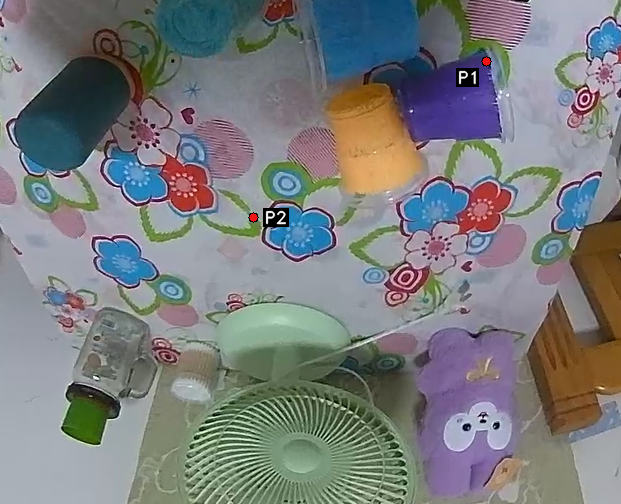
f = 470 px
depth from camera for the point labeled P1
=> 29.9 cm
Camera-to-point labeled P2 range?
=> 46.9 cm
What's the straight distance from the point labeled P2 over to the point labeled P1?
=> 27.0 cm
